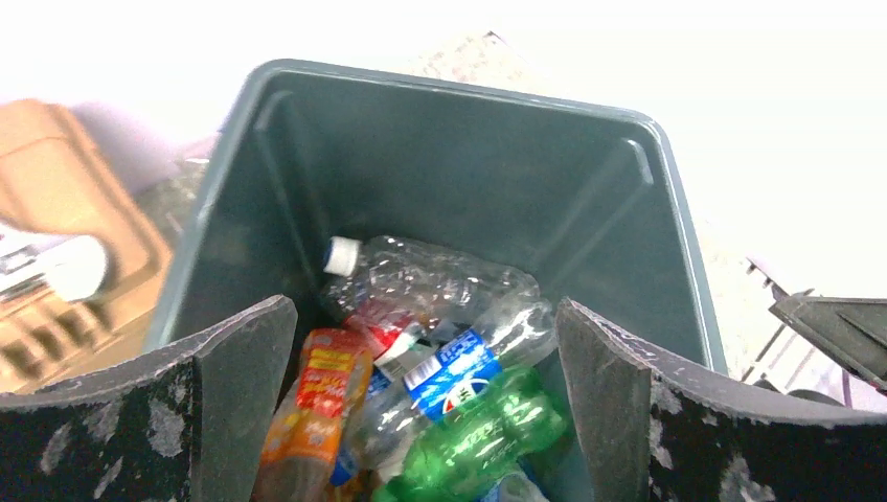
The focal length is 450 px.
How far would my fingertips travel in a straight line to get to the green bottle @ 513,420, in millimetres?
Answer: 205 millimetres
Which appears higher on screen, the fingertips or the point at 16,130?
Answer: the point at 16,130
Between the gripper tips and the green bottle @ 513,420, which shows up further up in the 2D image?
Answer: the gripper tips
